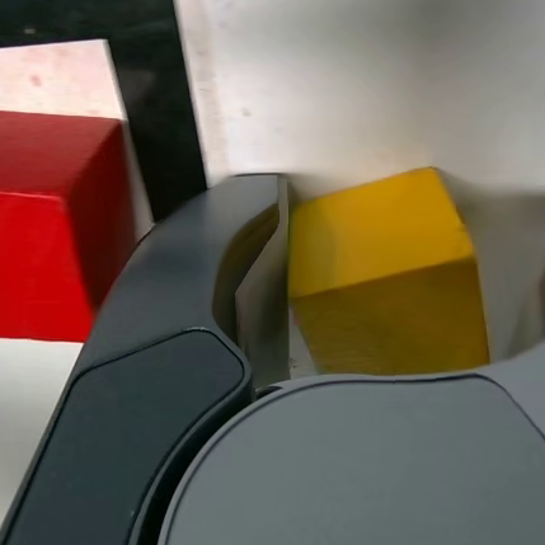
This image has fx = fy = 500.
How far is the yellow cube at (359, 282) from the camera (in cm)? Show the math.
True span ≈ 3.8 cm
Edge pixels: (289, 294), (475, 263)
Span in the image = √((475 − 289)² + (294 − 263)²) = 189 px
Distance from the camera = focal length × true span ÷ span in the image = 500 × 3.8 ÷ 189 = 10.1 cm
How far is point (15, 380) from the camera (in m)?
0.187
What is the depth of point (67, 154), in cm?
10.8
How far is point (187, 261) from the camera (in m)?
0.090
